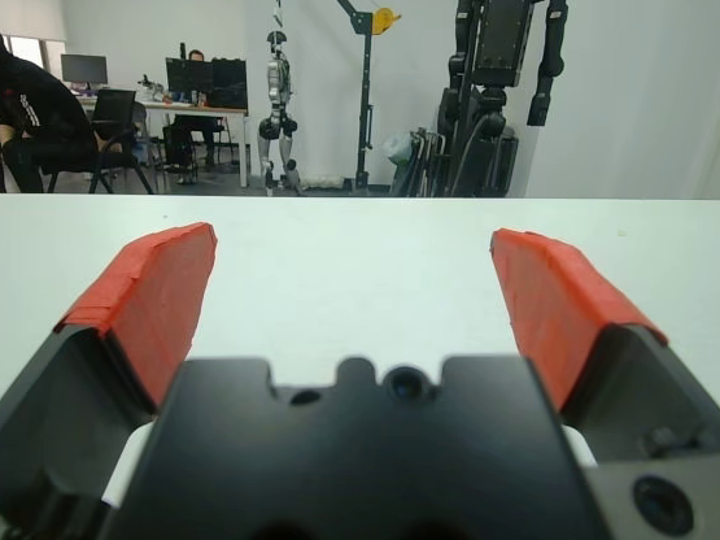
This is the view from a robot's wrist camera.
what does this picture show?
it shows an open gripper with red-covered fingers over a white surface, with robots and desks in the room behind.
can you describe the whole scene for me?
a dark gripper with two red-padded fingers is held open in front of a bare white tabletop. behind it is a white-walled room with humanoid-looking robots, a dark post with a yellow part on top, and a desk with monitors. a couple of people are sitting over on the left.
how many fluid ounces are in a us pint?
there are 16 fluid ounces in a us pint.
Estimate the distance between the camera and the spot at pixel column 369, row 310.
0.32 m
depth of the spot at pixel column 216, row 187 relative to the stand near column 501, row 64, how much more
1.85 m
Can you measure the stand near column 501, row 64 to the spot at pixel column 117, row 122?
2.51 m
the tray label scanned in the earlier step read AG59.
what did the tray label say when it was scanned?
it said AG59.
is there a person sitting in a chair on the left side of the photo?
yes, someone in dark clothes is sitting in a black chair on the left.
